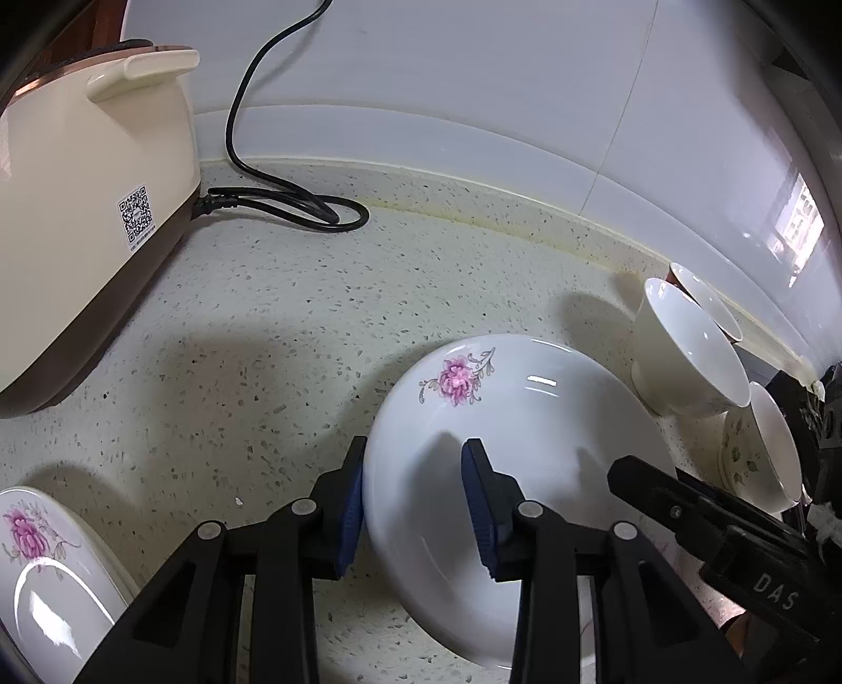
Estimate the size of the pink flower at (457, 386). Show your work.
Actual span ≈ 2.1 cm
Edge pixels: (447, 359), (463, 402)
Span in pixels = sqrt((463 - 447)^2 + (402 - 359)^2) = 46 px
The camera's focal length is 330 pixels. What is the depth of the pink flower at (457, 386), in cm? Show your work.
Depth = focal length * actual span / span in pixels = 330 * 2.1 / 46 = 15.1 cm
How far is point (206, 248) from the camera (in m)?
0.20
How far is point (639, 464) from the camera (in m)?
0.11
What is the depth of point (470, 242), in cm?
26.9
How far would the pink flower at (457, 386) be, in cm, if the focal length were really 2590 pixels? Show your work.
Depth = focal length * actual span / span in pixels = 2590 * 2.1 / 46 = 118.2 cm
